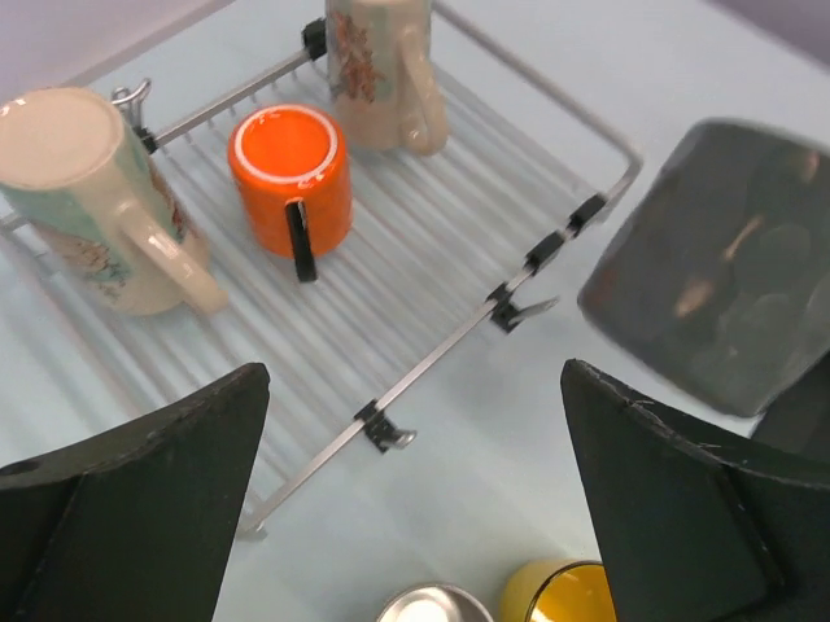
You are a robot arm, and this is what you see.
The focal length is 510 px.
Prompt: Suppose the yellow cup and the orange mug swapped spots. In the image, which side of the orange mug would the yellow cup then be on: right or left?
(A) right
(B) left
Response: (B) left

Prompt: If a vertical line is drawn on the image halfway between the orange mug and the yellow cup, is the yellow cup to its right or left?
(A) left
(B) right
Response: (B) right

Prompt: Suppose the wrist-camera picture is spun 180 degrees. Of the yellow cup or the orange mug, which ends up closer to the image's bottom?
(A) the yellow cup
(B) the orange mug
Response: (B) the orange mug

